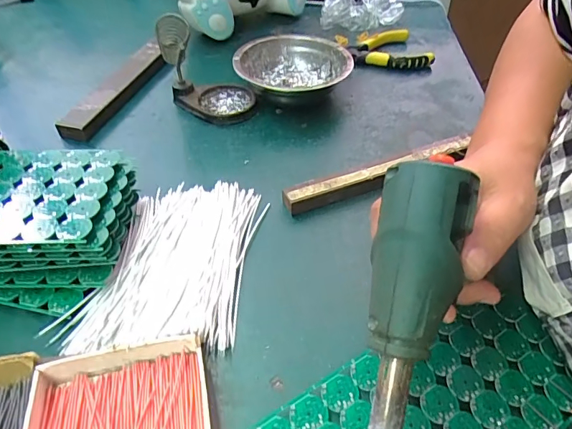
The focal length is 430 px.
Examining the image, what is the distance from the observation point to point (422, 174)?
7.40 inches

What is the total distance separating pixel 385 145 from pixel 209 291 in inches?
8.99

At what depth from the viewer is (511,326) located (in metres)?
0.279

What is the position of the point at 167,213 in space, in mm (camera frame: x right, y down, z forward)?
(-97, -1, 360)

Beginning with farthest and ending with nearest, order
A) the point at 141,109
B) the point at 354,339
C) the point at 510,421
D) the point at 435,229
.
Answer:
the point at 141,109 > the point at 354,339 > the point at 510,421 > the point at 435,229

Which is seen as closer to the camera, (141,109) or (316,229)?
(316,229)

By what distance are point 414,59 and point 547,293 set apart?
349 mm

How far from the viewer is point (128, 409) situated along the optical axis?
0.811 ft

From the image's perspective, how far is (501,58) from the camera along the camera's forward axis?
1.112ft

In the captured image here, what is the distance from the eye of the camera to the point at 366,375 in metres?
0.260

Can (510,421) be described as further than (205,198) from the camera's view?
No

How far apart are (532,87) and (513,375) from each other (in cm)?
19.6

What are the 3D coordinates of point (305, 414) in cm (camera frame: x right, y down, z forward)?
(1.1, 11.4, 24.7)

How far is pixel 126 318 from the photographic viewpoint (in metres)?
0.295

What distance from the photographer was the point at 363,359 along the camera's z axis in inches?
10.57

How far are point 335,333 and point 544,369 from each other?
13.0 cm

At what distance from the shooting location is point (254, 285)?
317mm

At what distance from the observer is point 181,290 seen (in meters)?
0.306

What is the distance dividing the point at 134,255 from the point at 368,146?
236mm

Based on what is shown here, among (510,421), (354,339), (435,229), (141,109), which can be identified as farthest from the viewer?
(141,109)

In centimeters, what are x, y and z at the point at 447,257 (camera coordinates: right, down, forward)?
(6.9, 1.8, 18.2)

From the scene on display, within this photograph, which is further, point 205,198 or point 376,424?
point 205,198

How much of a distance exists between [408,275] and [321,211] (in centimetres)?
19.1
